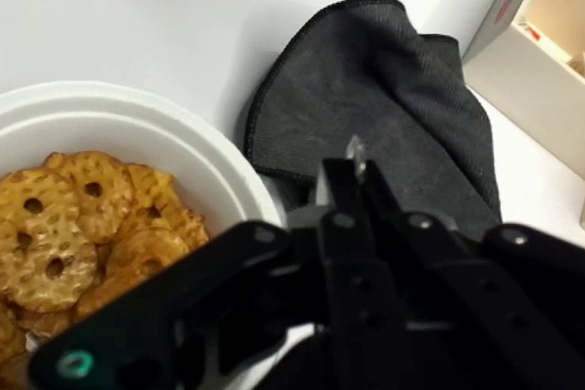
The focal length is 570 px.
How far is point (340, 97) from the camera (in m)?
0.347
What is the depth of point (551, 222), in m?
0.396
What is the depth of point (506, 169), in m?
0.405
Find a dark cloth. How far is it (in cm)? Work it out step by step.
Pixel: (364, 78)
Edge pixels: (270, 70), (491, 135)
Apparent size = √((491 − 270)² + (135 − 70)²) = 230 px
True size ≈ 13.8 cm
Depth = focal length × true size ÷ apparent size = 570 × 13.8 ÷ 230 = 34.2 cm
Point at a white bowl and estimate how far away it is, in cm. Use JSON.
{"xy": [64, 116], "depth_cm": 24.2}
